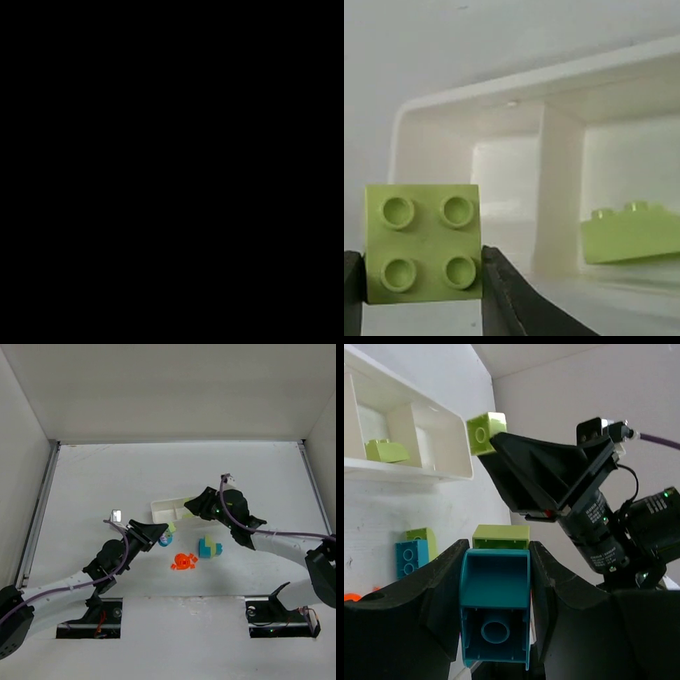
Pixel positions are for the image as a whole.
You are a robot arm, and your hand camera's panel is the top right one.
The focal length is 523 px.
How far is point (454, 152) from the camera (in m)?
0.320
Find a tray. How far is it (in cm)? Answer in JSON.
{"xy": [459, 113], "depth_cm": 28.6}
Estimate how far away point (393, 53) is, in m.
0.420
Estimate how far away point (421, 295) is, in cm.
14.0
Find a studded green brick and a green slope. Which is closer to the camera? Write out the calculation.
Studded green brick: pixel (422, 243), depth ≈ 14.3 cm
Green slope: pixel (647, 233), depth ≈ 20.6 cm
Depths: 14.3 < 20.6
Closer: studded green brick
